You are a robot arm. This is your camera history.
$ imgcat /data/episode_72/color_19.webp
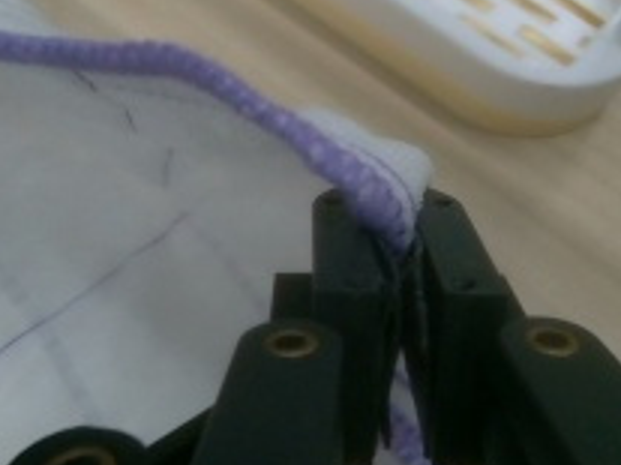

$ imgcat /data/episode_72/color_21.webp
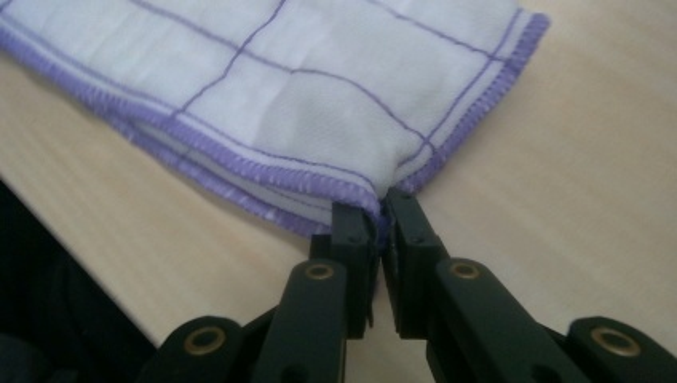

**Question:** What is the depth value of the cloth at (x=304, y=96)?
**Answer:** Roughly 115 mm

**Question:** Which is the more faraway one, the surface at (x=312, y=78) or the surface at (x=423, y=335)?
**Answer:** The surface at (x=312, y=78)

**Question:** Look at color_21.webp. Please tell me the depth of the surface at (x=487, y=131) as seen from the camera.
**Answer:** Roughly 134 mm

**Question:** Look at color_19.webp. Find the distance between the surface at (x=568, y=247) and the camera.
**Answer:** Roughly 171 mm

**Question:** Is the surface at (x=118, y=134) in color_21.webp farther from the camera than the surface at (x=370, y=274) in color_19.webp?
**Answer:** Yes

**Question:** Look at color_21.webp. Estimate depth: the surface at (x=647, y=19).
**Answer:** Roughly 153 mm

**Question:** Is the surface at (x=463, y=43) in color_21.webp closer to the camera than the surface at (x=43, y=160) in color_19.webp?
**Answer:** Yes

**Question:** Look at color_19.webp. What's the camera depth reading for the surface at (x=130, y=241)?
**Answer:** Roughly 164 mm

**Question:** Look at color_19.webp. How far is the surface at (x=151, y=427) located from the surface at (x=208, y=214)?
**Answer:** Roughly 52 mm

